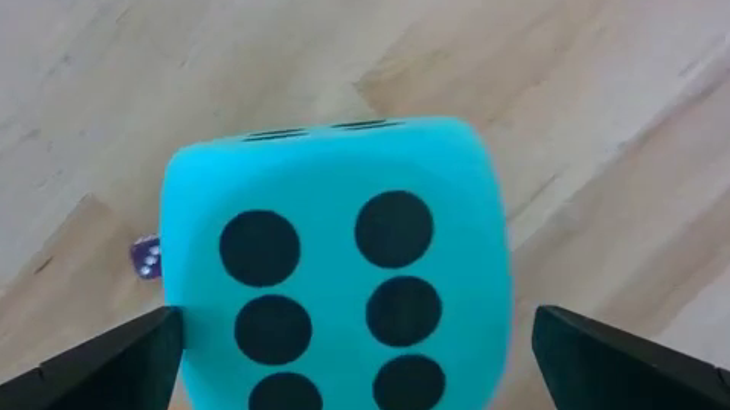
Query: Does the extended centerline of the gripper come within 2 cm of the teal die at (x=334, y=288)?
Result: Yes
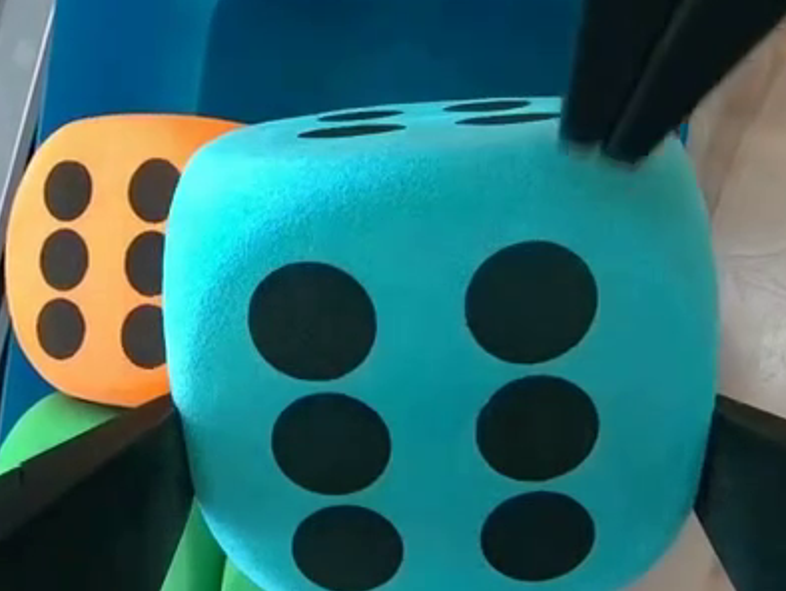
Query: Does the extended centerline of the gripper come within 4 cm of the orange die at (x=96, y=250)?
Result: No
